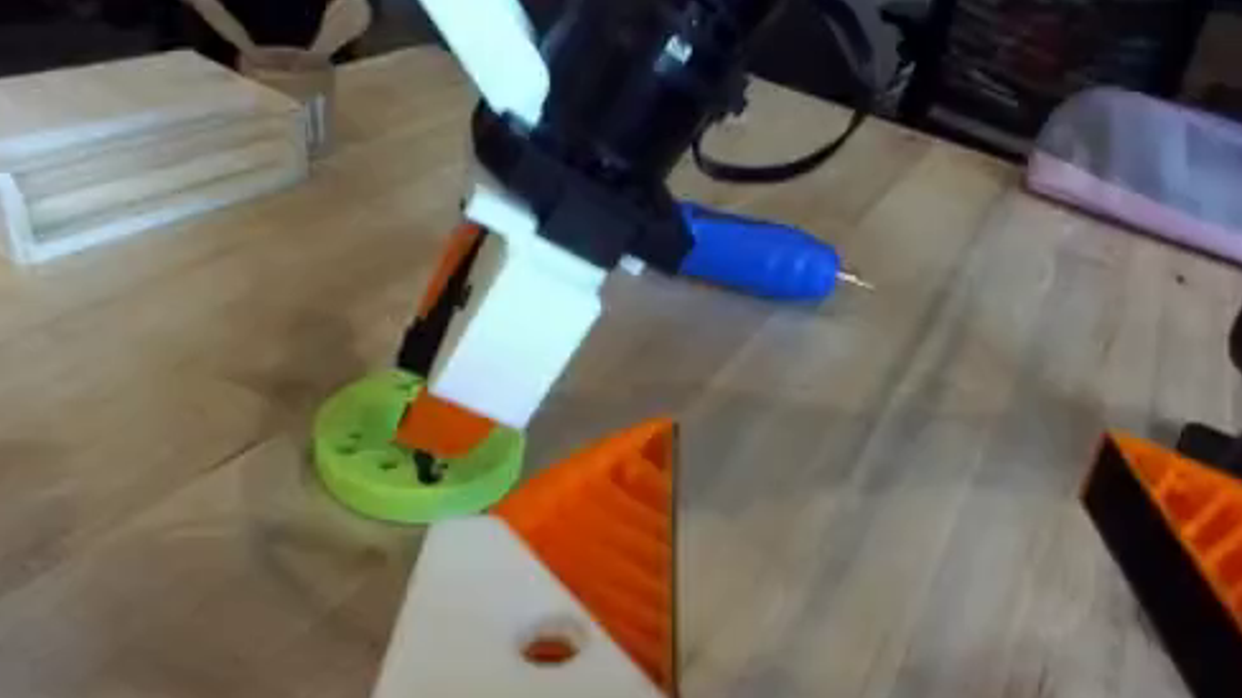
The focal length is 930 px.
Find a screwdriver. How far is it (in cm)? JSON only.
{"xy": [746, 250], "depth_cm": 56.3}
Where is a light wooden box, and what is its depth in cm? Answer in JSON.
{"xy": [100, 138], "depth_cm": 50.6}
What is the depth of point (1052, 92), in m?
1.739
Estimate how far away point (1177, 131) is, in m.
0.764
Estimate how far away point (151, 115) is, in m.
0.530
